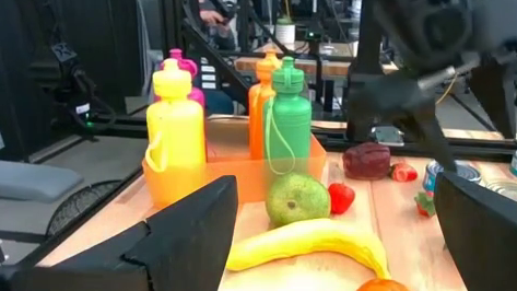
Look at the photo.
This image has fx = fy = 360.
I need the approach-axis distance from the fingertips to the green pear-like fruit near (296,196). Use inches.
approximately 10.8 inches
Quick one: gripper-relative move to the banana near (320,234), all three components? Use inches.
left by 0.0 inches, down by 7.5 inches, forward by 9.3 inches
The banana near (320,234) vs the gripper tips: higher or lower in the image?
lower
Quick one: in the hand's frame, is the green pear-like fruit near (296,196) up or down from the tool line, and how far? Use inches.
down by 6.5 inches
